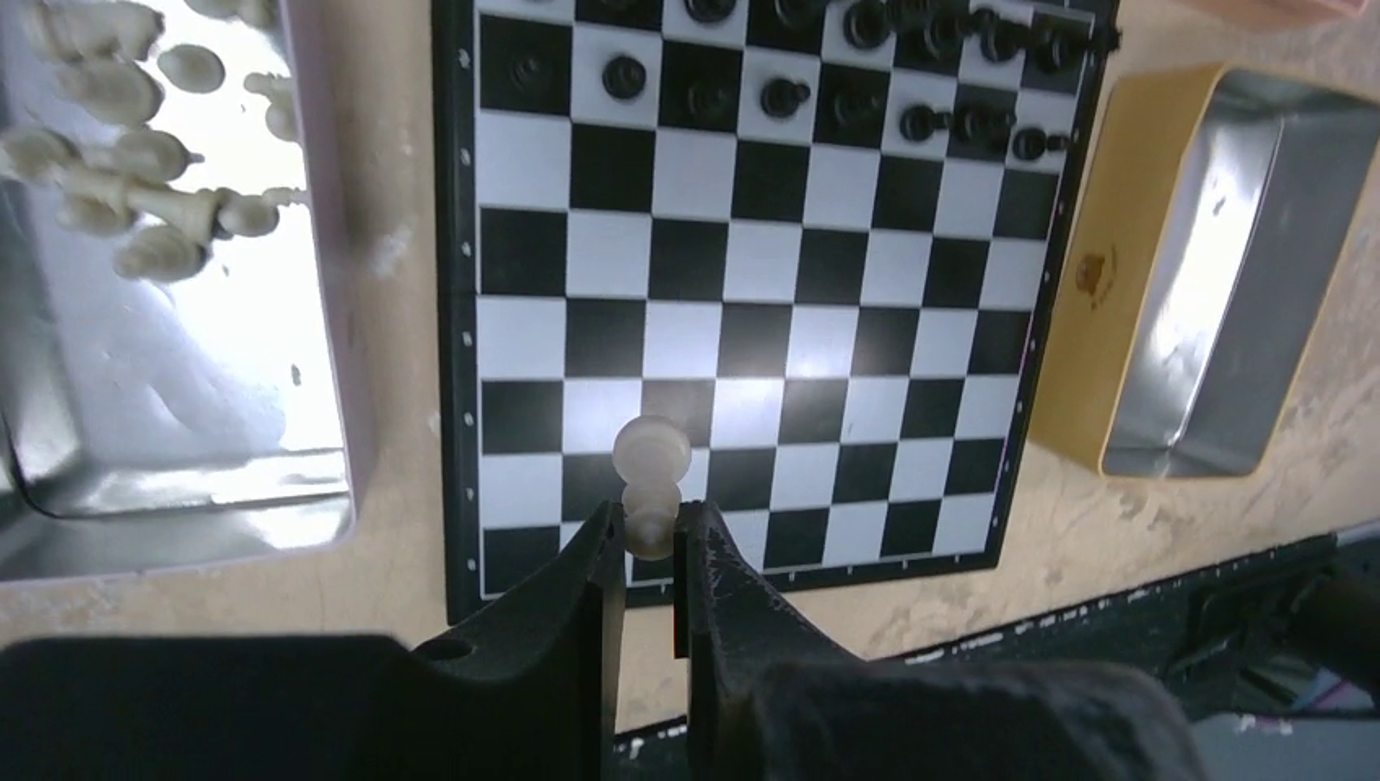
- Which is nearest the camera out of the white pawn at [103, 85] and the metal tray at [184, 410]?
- The white pawn
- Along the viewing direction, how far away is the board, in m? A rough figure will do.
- 0.29 m
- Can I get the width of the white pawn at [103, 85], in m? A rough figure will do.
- 0.02 m
